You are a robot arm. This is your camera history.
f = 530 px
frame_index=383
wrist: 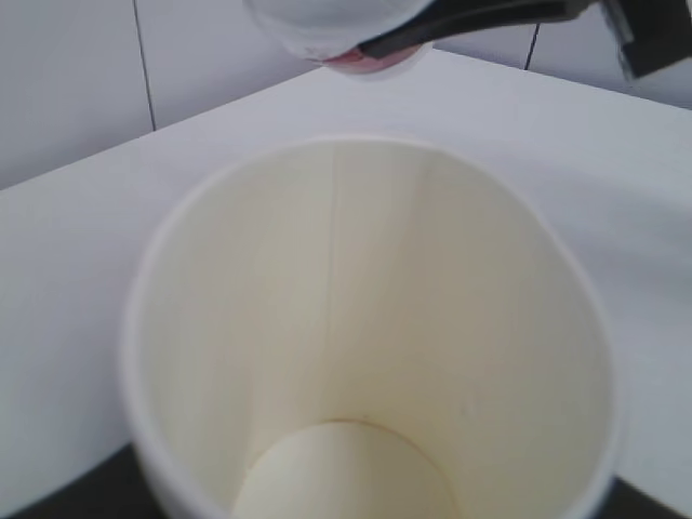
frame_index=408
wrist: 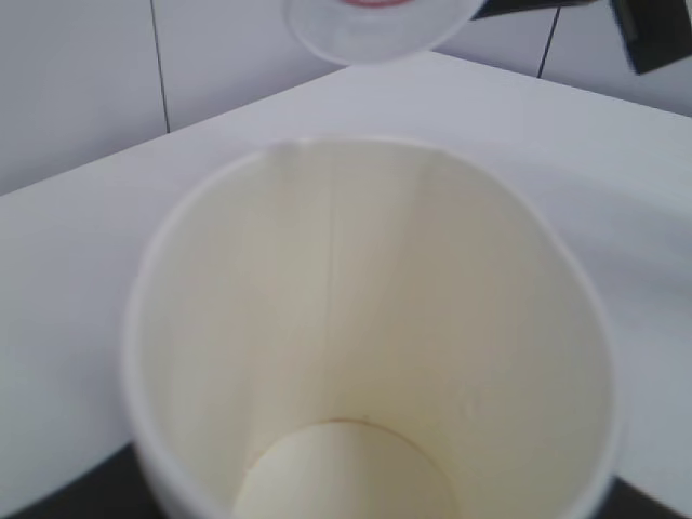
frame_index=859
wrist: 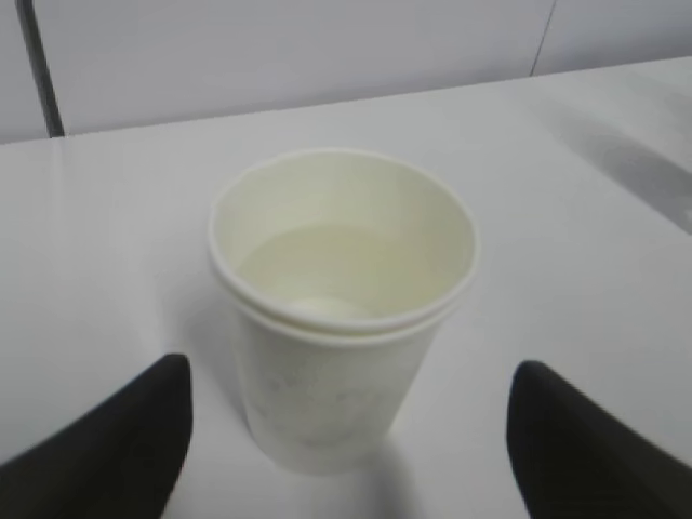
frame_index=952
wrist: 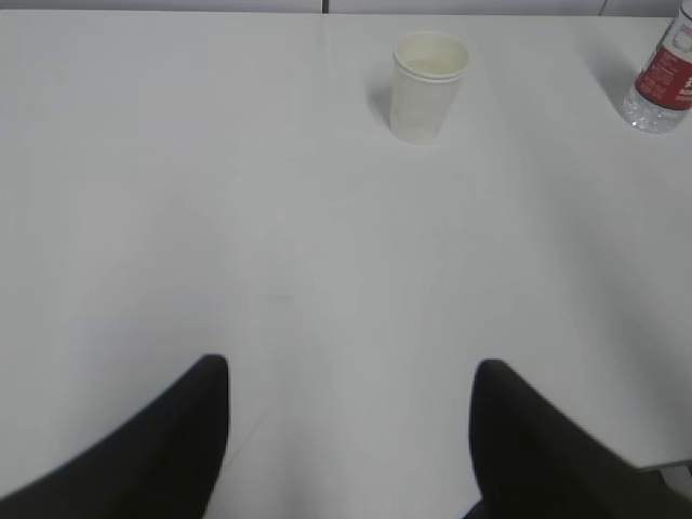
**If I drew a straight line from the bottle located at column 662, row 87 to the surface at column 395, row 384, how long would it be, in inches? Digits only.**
16.1

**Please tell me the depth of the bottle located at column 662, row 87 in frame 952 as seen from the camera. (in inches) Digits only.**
20.9

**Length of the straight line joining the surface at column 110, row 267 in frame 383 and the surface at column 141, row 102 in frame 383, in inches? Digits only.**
7.2

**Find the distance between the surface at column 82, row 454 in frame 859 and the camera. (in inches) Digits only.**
3.1

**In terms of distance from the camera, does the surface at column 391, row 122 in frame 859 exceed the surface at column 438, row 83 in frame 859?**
Nope.

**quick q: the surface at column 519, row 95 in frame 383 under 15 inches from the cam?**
Nope.

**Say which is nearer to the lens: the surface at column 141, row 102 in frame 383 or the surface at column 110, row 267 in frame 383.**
surface at column 110, row 267 in frame 383

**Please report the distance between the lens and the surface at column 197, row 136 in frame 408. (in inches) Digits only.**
17.0

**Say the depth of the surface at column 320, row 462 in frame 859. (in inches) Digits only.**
6.8

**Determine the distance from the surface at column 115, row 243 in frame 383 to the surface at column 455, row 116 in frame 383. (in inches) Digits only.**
13.1

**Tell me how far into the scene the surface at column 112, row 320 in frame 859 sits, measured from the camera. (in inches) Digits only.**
8.7

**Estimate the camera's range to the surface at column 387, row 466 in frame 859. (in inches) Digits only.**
7.2

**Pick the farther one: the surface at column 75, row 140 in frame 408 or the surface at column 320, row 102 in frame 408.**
surface at column 320, row 102 in frame 408

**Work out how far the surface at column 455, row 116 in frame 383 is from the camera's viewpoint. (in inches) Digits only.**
19.9

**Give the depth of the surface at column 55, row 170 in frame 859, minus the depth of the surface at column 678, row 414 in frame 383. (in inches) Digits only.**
2.6

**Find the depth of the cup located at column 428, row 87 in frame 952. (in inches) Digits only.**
18.8

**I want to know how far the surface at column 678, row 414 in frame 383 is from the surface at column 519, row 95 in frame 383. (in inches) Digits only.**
16.1

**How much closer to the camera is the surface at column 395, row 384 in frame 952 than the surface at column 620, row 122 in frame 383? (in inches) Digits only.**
6.0

